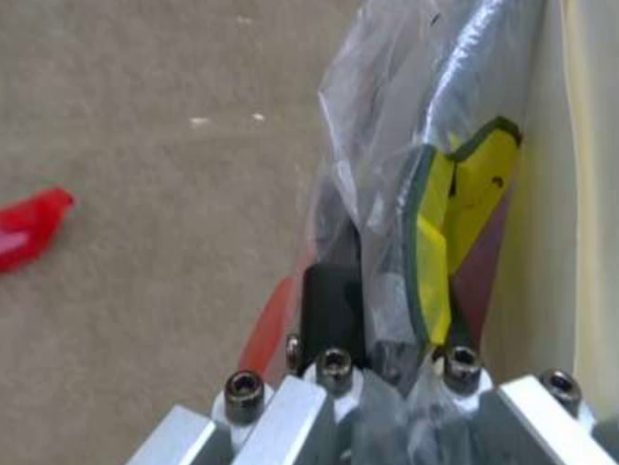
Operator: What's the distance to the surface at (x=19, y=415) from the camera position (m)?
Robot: Looks like 0.427 metres.
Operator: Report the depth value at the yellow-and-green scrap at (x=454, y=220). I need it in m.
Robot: I'd say 0.134 metres.
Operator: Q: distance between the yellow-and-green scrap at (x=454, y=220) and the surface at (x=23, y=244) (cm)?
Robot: ~49.0 centimetres
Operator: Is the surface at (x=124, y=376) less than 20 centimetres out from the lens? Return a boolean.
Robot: False
